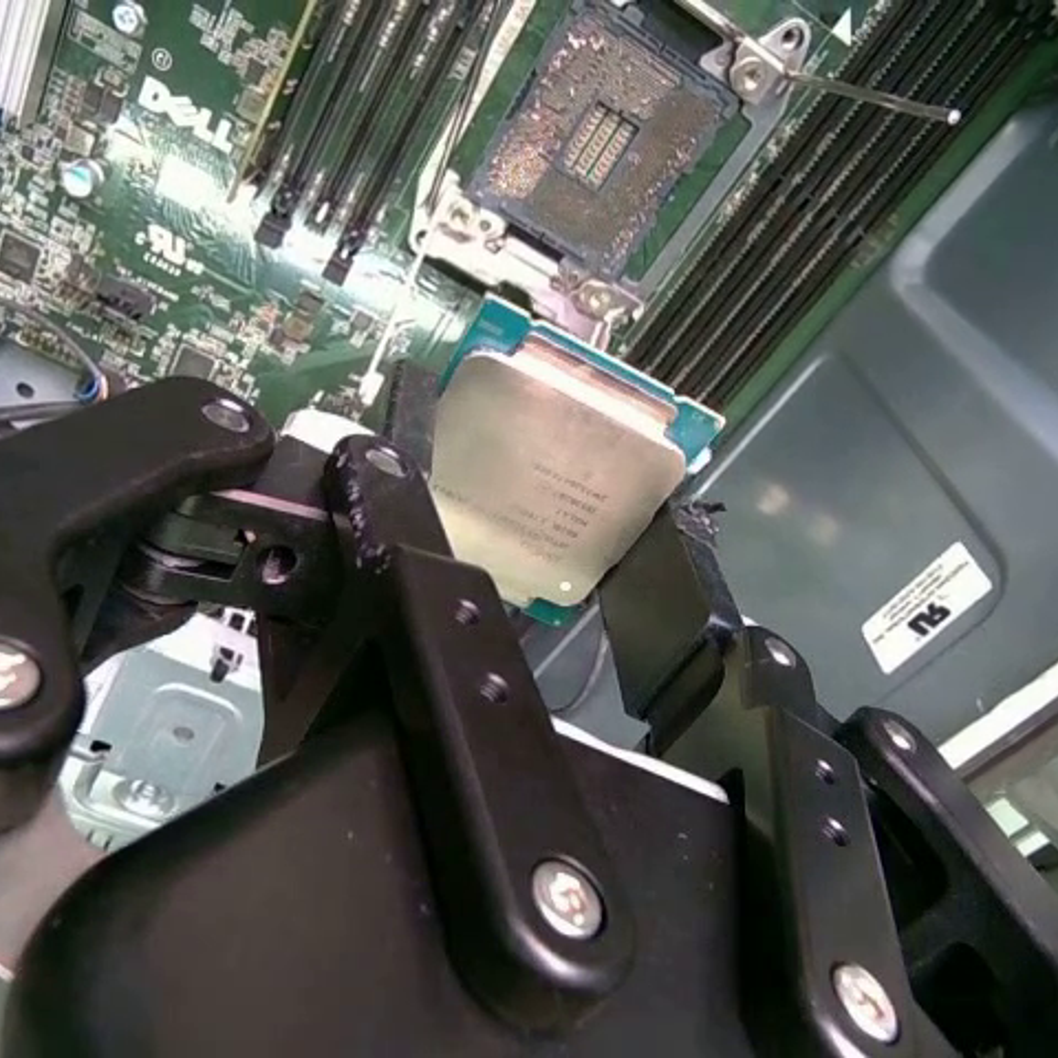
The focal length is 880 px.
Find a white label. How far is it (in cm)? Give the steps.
Pixel: (953, 583)
Endpoints: (874, 650), (975, 565)
Size in the image = √((975 - 874)² + (650 - 565)²) = 132 px
Actual size ≈ 2.9 cm
Distance = focal length × actual size / size in the image = 880 × 2.9 / 132 = 19.3 cm
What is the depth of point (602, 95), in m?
0.228
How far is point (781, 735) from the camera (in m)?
0.097
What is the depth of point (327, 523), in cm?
10.6
